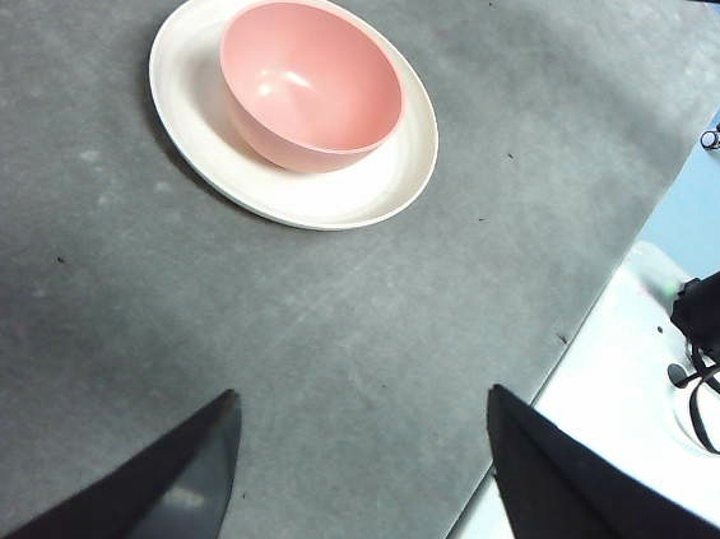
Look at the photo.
What depth would a depth sensor at the camera report for the plate at pixel (370, 189)? Use centimetres.
Somewhere near 40.2 centimetres.

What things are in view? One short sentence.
A pink bowl on a white plate on a grey surface, dark gripper fingers, and a black object with cables at the right.

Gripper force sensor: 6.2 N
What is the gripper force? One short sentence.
The gripper force is 6.2 N.

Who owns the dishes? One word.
Unknown

What's the camera depth reading for the spot at (405, 357)? Use centimetres.
Approximately 36.6 centimetres.

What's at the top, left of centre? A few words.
A pink bowl on a white plate.

The bowl at pixel (312, 80) or the spot at (446, 534), farther from camera?
The bowl at pixel (312, 80) is farther.

